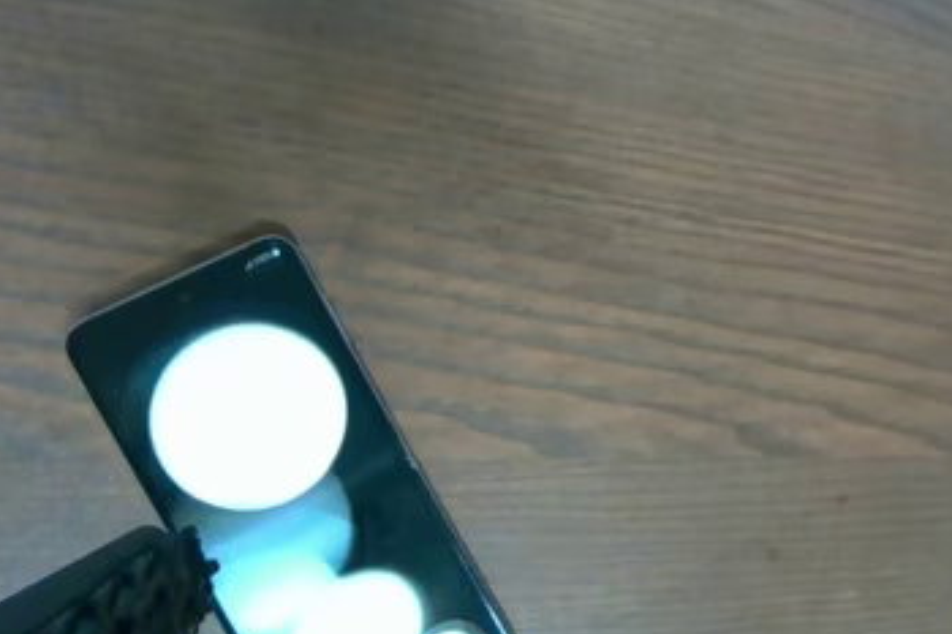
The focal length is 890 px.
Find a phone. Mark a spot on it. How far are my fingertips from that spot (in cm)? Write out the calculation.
Where the fingertips would meet: at (585, 583), depth ~ 9.5 cm
Phone: at (216, 360), depth ~ 26.4 cm
Ahead = object depth - fingertip depth = 26.4 - 9.5 = 16.9 cm
Right of the fingertips ~ -11.2 cm
Down from the fingertips ~ -0.7 cm
Straight-line distance = sqrt(ahead**2 + right**2 + down**2) = sqrt(16.9**2 + (-11.2)**2 + (-0.7)**2) = 20.3 cm
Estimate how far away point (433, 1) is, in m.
0.323
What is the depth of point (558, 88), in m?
0.336
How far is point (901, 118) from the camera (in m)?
0.401
